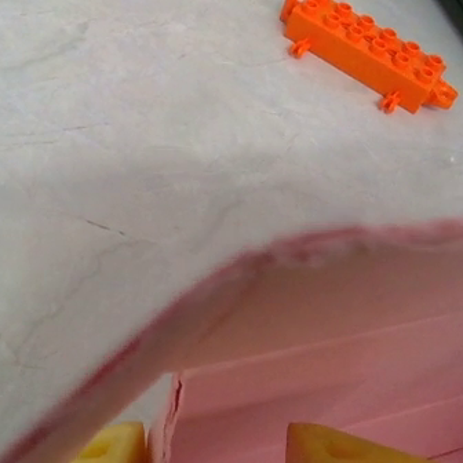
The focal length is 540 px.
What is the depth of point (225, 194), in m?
0.261
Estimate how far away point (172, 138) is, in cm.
27.4
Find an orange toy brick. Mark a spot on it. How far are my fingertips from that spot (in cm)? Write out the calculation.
Where the fingertips would meet: pixel (217, 454), depth ≈ 9.3 cm
Orange toy brick: pixel (323, 26), depth ≈ 32.3 cm
Ahead = object depth - fingertip depth = 32.3 - 9.3 = 23.0 cm
Right of the fingertips ≈ 6.5 cm
Down from the fingertips ≈ -16.9 cm
Distance = √(ahead² + right² + down²) = √(23.0² + 6.5² + (-16.9)²) = 29.3 cm
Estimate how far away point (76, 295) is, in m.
0.217
